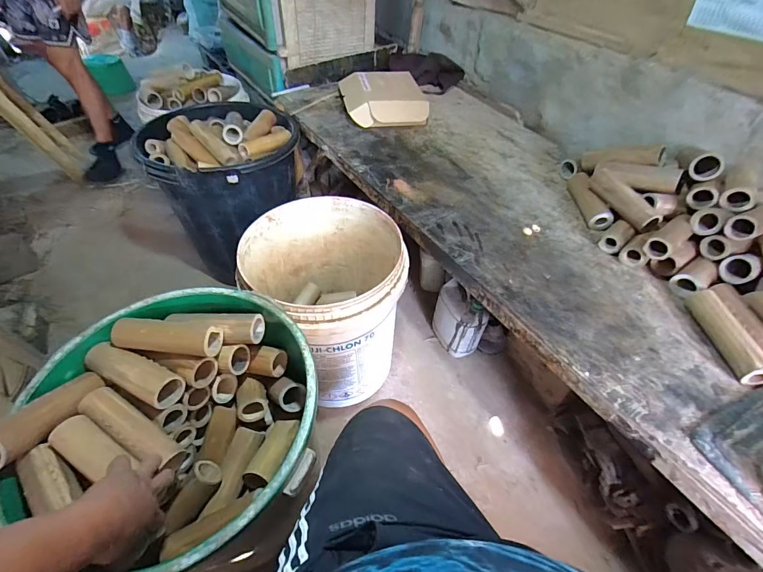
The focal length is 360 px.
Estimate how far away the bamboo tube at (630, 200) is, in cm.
85.3
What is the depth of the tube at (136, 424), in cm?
58.1
